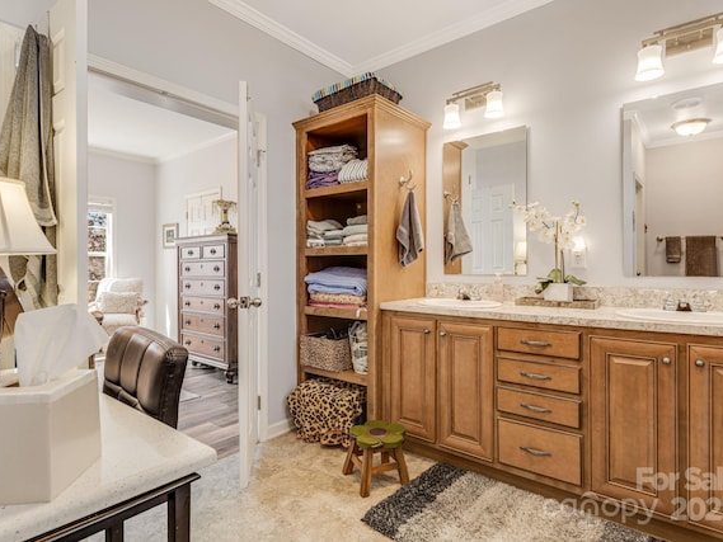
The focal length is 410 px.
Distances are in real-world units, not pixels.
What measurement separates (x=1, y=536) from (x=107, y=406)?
22.7 inches

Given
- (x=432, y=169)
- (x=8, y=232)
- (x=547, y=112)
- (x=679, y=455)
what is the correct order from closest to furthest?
(x=8, y=232), (x=679, y=455), (x=547, y=112), (x=432, y=169)

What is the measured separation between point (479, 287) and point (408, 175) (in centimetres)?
90

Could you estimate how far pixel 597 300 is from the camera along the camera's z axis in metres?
2.25

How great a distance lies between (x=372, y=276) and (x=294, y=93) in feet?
4.86

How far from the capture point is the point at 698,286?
203 cm

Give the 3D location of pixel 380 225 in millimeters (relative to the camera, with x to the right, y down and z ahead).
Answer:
(119, -286, 2557)

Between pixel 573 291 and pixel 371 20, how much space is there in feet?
7.05

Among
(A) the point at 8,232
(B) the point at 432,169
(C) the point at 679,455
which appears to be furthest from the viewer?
(B) the point at 432,169

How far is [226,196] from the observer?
515cm

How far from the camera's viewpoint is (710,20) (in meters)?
1.96

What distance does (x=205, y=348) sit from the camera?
453 cm

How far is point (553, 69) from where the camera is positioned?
2447 millimetres

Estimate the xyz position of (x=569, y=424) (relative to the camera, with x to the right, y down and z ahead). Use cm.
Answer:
(96, 71, 188)

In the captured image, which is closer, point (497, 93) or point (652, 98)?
point (652, 98)

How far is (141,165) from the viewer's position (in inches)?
242

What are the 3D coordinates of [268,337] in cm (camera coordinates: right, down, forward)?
(-63, 45, 276)

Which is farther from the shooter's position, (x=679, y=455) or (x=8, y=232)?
(x=679, y=455)

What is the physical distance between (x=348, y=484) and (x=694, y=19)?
2.93 meters

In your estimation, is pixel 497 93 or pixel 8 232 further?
pixel 497 93

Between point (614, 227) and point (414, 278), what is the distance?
48.7 inches

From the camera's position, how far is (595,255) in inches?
91.2

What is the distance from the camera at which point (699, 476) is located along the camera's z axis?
5.18ft
